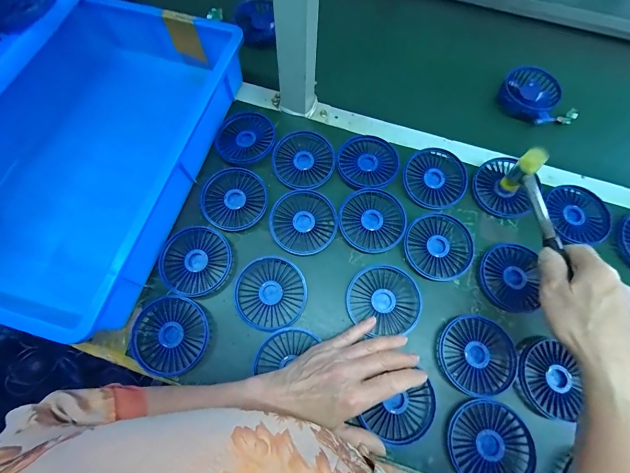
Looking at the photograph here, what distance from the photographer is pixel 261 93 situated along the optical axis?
486 millimetres

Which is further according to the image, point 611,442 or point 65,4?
point 65,4

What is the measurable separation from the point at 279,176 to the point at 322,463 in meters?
0.329

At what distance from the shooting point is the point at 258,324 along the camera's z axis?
36.0 centimetres

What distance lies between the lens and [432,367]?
346 millimetres

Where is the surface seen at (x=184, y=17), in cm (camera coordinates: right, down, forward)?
(-18.9, -31.6, 42.6)

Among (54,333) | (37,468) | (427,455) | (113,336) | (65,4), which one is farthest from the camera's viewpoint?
(65,4)

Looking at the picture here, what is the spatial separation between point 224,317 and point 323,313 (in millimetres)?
123

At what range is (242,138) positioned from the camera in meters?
0.435

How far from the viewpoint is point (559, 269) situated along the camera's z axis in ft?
0.988

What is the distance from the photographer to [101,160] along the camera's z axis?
484 millimetres

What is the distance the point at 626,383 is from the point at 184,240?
44.7cm

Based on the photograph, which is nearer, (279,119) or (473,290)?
(473,290)

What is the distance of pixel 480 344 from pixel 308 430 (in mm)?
236

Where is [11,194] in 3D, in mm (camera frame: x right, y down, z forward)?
(-420, -59, 409)

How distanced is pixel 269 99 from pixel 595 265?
0.467m

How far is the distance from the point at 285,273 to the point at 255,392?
0.136 meters

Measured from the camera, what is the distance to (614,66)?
75.7cm

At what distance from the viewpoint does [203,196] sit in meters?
0.401

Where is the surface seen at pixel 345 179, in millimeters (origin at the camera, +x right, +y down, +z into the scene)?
(43, -80, 417)

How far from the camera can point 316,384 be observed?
289mm

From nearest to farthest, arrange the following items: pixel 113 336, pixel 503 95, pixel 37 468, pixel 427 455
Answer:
pixel 37 468 < pixel 427 455 < pixel 113 336 < pixel 503 95
